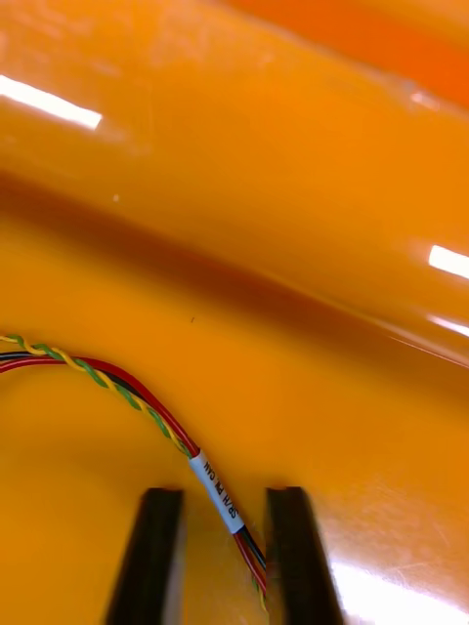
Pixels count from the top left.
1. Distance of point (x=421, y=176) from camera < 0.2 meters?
yep
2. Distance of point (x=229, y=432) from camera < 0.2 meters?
yep
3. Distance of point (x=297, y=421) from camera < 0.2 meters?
yep
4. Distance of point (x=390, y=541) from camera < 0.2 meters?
yep
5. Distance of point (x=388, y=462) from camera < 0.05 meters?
nope
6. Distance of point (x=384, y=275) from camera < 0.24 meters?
yep
